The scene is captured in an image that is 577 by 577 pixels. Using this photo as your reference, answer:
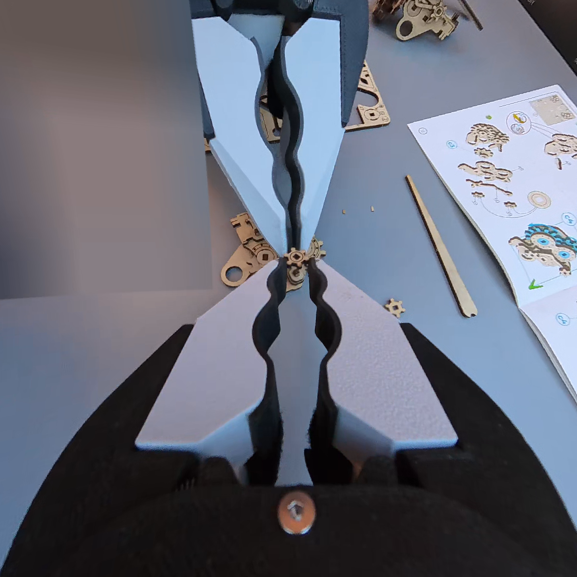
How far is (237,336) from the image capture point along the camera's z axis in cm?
9.1

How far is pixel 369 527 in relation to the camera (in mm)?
48

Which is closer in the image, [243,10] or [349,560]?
[349,560]

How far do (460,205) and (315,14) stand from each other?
0.14 m

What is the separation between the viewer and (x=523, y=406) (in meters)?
0.17

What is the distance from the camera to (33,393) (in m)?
0.17

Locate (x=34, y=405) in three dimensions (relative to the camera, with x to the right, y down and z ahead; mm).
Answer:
(-130, 60, 171)

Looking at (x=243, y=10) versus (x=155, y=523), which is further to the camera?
(x=243, y=10)

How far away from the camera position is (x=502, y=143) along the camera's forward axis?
0.761 feet

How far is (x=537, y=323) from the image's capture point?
185 millimetres

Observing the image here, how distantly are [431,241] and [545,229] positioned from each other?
7.5 centimetres

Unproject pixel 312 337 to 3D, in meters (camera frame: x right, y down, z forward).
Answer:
(0.015, 0.028, 0.185)

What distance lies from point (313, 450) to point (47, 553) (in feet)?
0.43

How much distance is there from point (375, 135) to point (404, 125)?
25 mm

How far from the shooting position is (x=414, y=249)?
0.20 metres

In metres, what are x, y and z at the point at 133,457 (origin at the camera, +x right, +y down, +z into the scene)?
(-0.030, 0.033, 0.063)

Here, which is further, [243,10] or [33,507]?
[243,10]

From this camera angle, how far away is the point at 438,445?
2.46 inches

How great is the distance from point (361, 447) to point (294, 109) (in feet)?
0.45

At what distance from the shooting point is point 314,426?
0.17 m

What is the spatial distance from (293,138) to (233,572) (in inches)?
5.95
